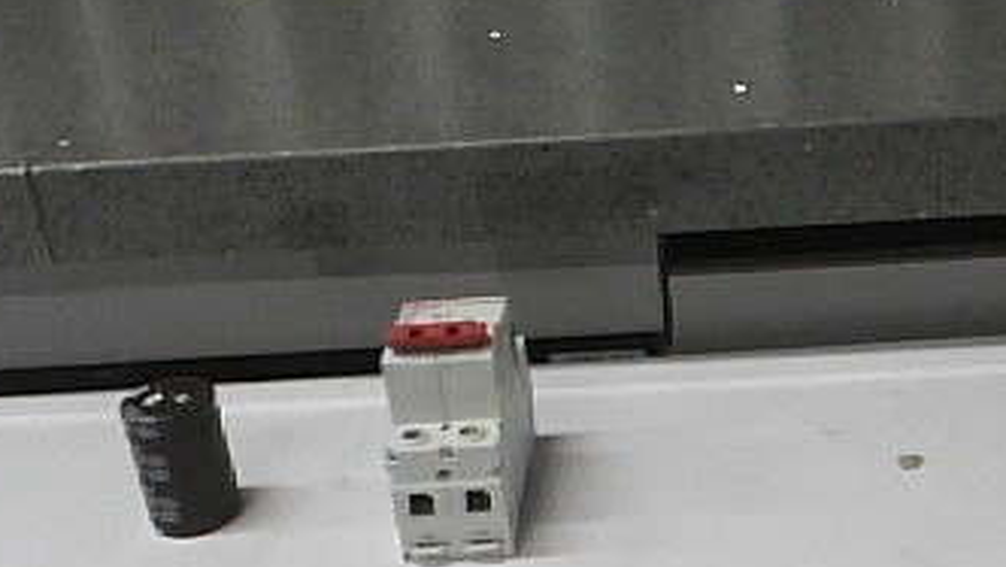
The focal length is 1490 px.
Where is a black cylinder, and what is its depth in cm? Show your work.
Pixel: (174, 426)
Edges: (161, 380), (199, 533)
Size in pixels = sqrt((199 - 161)**2 + (533 - 380)**2) = 158 px
Actual size ~ 5.3 cm
Depth = focal length * actual size / size in pixels = 1490 * 5.3 / 158 = 50.0 cm
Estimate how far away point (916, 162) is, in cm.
54.1
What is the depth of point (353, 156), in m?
0.548
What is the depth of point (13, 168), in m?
0.555
